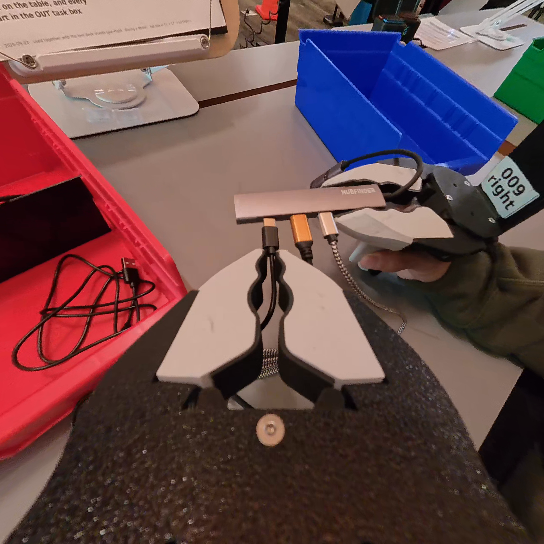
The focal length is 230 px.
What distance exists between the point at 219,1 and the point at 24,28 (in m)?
0.222

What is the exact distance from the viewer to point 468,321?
0.793 feet

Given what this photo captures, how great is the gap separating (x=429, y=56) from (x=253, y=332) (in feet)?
1.859

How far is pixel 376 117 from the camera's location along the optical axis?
0.278 m

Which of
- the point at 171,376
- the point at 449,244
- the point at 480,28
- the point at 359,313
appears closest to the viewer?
the point at 171,376

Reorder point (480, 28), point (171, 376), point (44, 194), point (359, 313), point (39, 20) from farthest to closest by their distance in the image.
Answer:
1. point (480, 28)
2. point (39, 20)
3. point (44, 194)
4. point (359, 313)
5. point (171, 376)

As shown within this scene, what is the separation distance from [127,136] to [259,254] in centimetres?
36.6

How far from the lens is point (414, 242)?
15.9 centimetres

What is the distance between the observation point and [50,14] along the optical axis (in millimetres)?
221

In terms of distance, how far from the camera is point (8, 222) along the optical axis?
18.8cm

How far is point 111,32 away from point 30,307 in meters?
0.297

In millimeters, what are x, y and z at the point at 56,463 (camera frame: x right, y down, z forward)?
(-158, 140, 170)

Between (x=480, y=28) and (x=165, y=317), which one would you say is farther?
(x=480, y=28)

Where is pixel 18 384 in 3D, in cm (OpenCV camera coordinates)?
(-20.5, 9.0, 18.7)

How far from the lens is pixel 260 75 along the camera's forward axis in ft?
1.606

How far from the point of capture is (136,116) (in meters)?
0.360

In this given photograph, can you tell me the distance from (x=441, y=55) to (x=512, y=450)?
95.3 centimetres

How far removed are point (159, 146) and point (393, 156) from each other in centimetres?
33.0

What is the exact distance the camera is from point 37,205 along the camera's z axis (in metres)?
0.194

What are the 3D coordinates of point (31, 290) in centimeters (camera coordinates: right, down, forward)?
(-23.0, 1.7, 22.1)

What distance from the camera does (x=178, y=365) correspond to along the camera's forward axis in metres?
0.066

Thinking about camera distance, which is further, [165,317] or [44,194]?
[44,194]

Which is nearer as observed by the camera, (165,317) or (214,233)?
(165,317)
